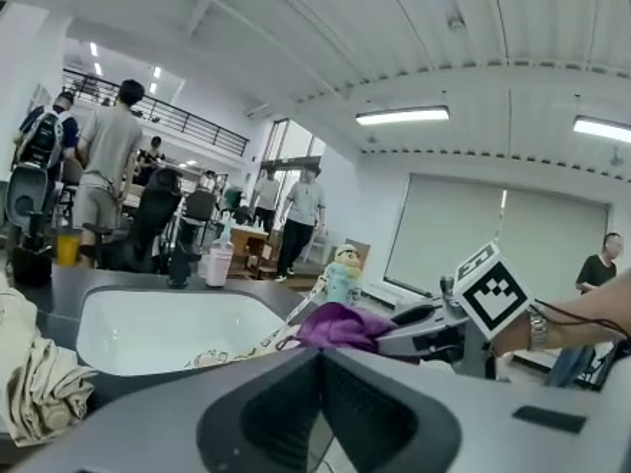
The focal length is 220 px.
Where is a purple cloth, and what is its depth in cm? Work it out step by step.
Position in the image: (335, 325)
Endpoints: (303, 322), (389, 330)
Span in the image = √((389 − 303)² + (330 − 322)²) = 86 px
Physical span ≈ 11.0 cm
Distance from the camera = focal length × physical span / span in the image = 220 × 11.0 / 86 = 28.1 cm
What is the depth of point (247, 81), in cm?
248.5
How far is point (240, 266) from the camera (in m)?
3.131
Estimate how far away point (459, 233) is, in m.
3.279
